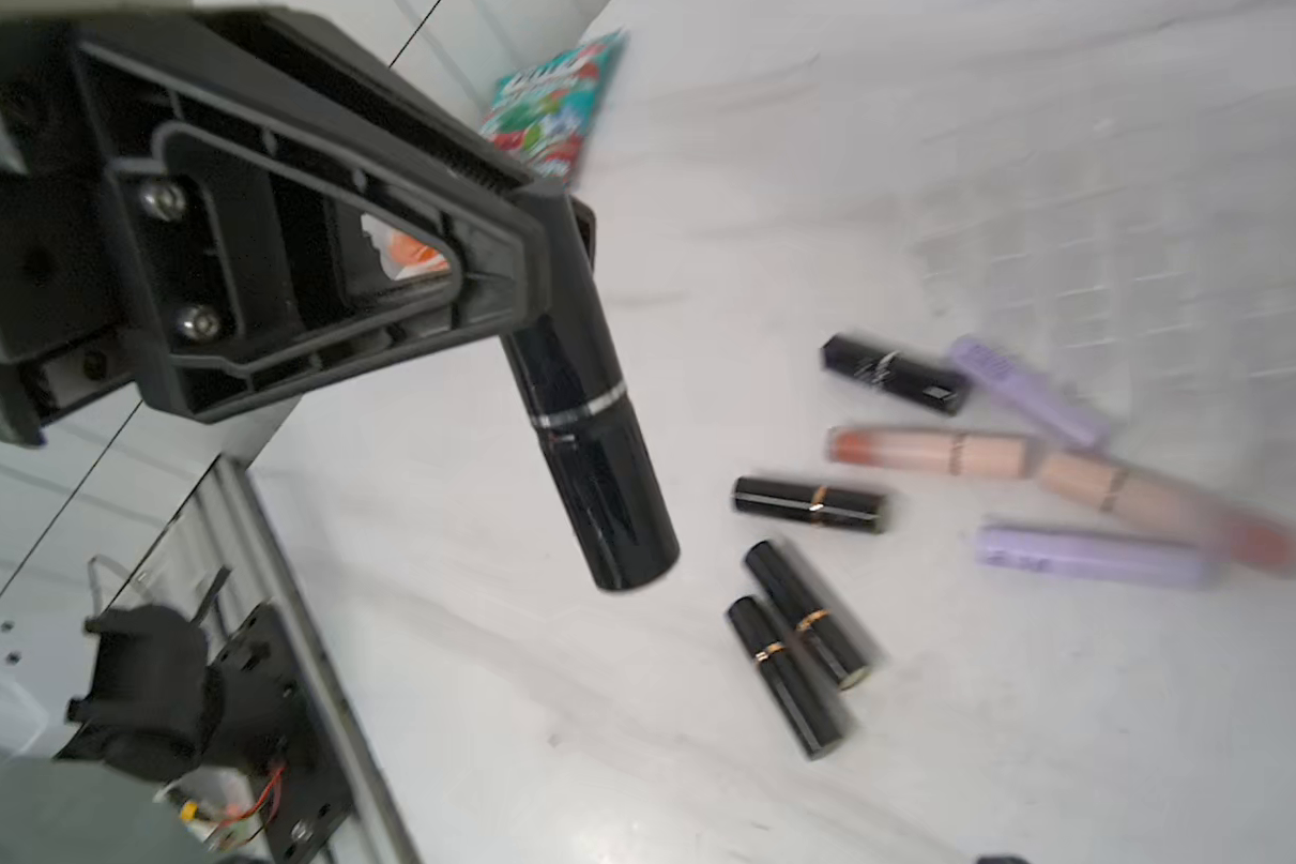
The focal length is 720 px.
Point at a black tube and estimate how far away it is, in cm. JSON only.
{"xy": [559, 370], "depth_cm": 14.2}
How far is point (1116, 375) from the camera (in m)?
0.337
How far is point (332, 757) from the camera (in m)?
0.495
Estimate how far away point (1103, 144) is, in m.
0.383
